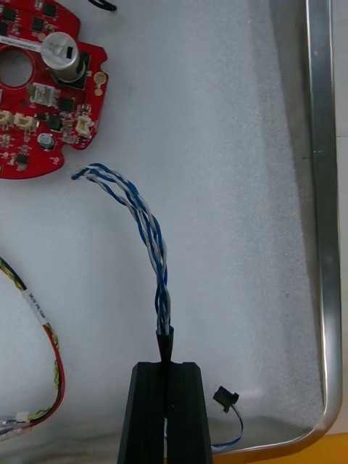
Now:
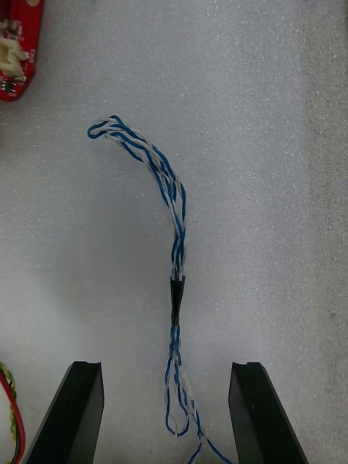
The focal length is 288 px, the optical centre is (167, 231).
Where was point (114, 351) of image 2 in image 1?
[133, 321]
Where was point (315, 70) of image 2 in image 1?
[270, 134]
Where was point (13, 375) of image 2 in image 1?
[58, 339]
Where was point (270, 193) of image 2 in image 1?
[243, 210]
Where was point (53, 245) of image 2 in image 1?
[95, 243]
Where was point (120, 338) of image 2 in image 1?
[138, 311]
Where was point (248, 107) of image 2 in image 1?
[228, 155]
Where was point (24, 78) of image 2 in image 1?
[90, 137]
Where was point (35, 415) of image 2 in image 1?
[71, 371]
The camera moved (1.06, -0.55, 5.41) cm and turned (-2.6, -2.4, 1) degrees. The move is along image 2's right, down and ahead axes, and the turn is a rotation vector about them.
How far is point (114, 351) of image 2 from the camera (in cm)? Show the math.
In image 1: (133, 321)
Lens distortion: small
Without the rotation = (133, 321) rotated by (2.6, 2.4, -1) degrees = (147, 307)
Shift in y = 307 - 351 = -44 px
Pixels from centre = 307 - 231 = 76 px
Depth = (focal length × move down - pixels from centre × move ahead) / shift = (288 × (-0.55) - 76 × 5.41) / (-44) = (-158.4 - 411.16) / (-44) = -569.56 / (-44) = 12.9 cm
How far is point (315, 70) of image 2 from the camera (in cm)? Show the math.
In image 1: (270, 134)
Lens distortion: small
Without the rotation = (270, 134) rotated by (2.6, 2.4, -1) degrees = (284, 116)
Shift in y = 116 - 70 = 46 px
Pixels from centre = 116 - 231 = -115 px
Depth = (focal length × move down - pixels from centre × move ahead) / shift = (288 × (-0.55) - (-115) × 5.41) / 46 = (-158.4 - (-622.15)) / 46 = 463.75 / 46 = 10.1 cm
